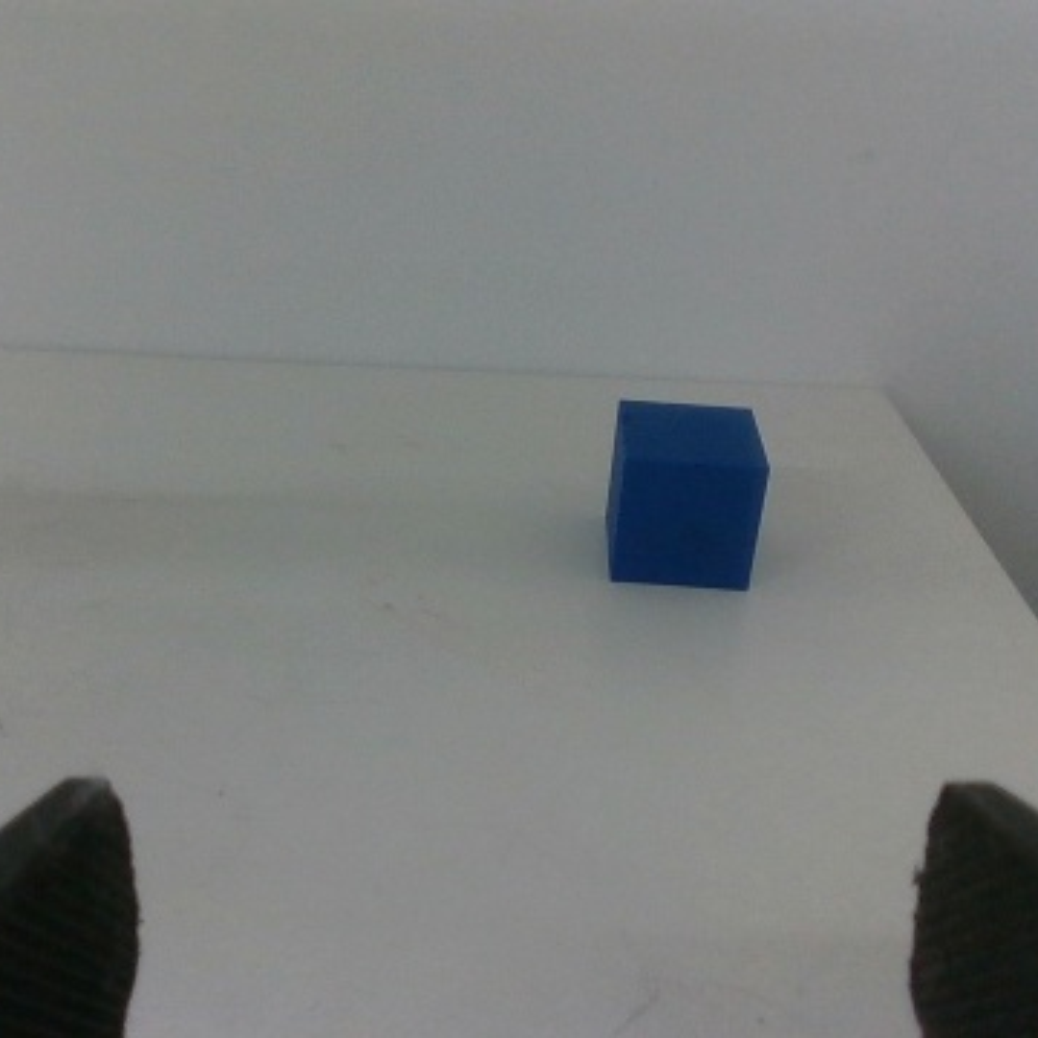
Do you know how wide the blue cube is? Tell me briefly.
Around 0.052 metres across.
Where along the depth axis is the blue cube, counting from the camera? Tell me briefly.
Approximately 0.451 metres.
